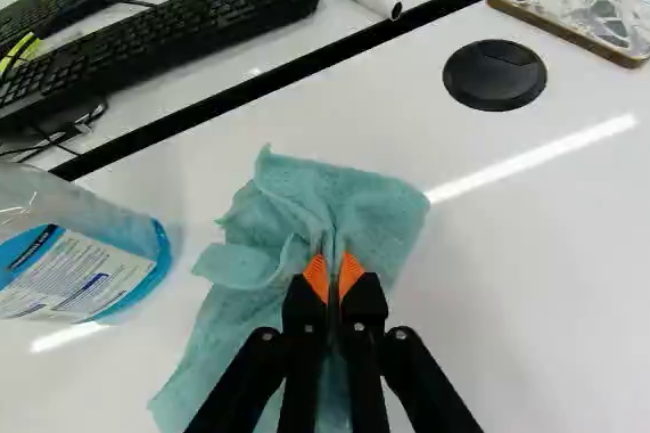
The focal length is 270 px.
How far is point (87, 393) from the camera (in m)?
0.214
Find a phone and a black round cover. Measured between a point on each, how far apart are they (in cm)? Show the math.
Phone: at (583, 13), depth: about 25.0 cm
Black round cover: at (494, 74), depth: about 25.5 cm
Difference in the image plane: about 10.7 cm
Depth difference = 25.5 - 25.0 = 0.5 cm
Total distance = sqrt(difference in the image plane^2 + depth difference^2) = sqrt(10.7^2 + 0.5^2) = 10.7 cm
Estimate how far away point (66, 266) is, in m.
0.168
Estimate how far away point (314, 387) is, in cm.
10.1
